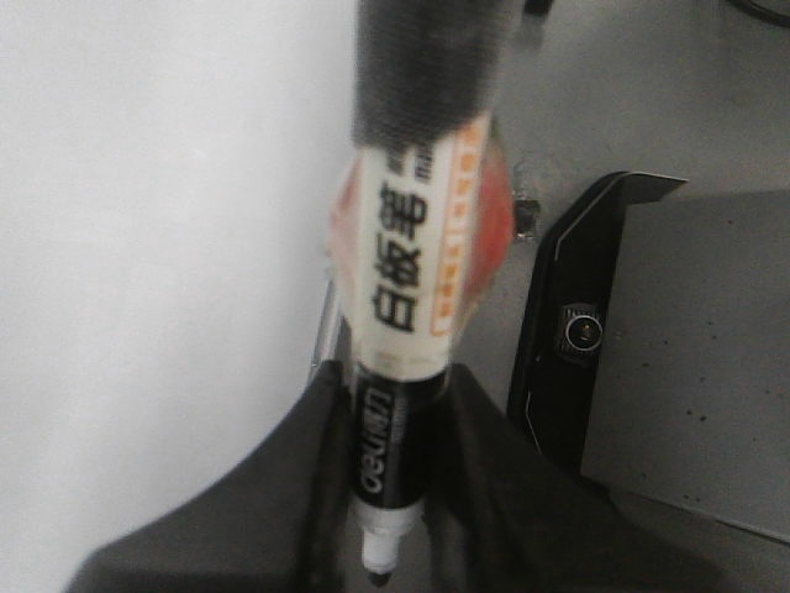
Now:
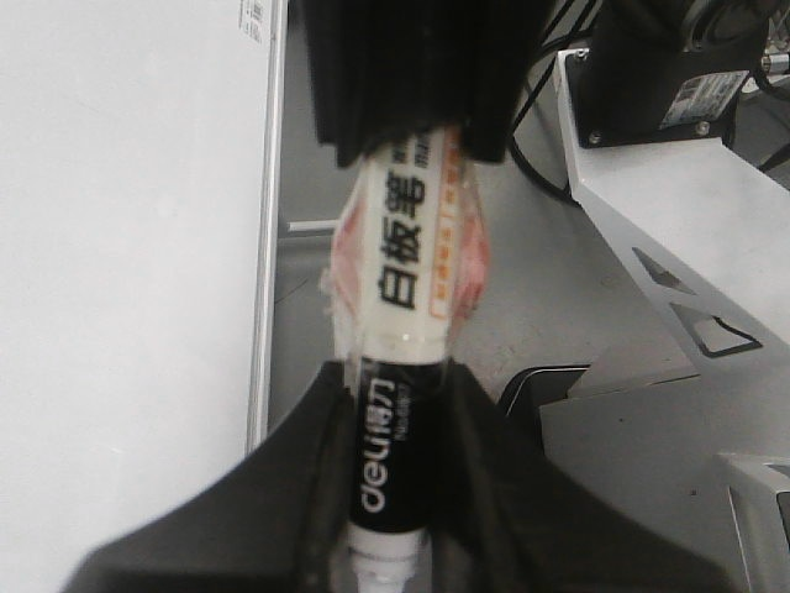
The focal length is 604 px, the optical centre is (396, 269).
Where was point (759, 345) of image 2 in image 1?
out of view
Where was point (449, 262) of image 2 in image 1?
moved
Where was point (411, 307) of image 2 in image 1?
moved
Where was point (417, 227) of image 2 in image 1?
moved
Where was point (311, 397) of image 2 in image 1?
on the gripper
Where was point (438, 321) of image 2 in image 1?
moved
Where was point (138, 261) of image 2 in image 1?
out of view
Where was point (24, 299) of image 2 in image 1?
out of view
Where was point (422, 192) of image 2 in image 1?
moved
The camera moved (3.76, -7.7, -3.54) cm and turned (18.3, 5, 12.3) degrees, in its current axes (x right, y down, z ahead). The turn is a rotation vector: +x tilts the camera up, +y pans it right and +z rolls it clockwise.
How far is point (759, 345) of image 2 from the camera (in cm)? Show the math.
Same point in image 1: out of view, so can't triangulate
Estimated depth ≈ 47.4 cm
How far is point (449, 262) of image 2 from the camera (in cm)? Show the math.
Same point in image 1: it moved, so can't triangulate
Estimated depth ≈ 10.4 cm
